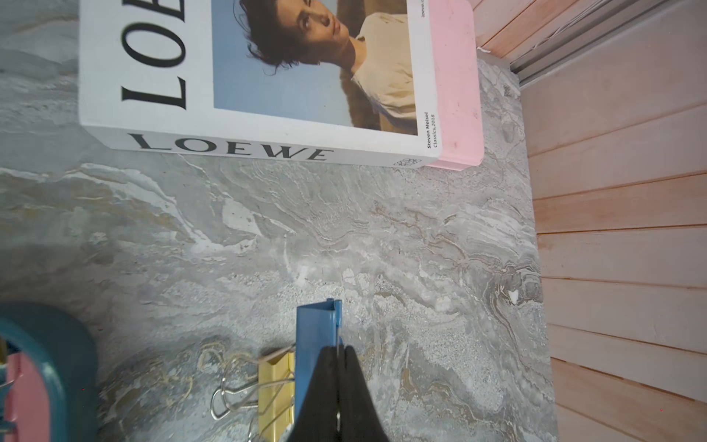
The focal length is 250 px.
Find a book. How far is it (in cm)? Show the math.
Location: (285, 80)
Endpoints: (79, 83), (436, 83)
Size in pixels = 436 - 79 = 357 px
Physical size ≈ 27.4 cm
Depth = focal length × physical size / size in pixels = 250 × 27.4 / 357 = 19.2 cm
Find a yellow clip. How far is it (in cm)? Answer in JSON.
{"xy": [276, 404], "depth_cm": 18.2}
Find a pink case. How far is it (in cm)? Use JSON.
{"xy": [457, 102], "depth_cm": 28.0}
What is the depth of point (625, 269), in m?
0.333
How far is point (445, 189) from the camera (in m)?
0.302
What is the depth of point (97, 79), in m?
0.139
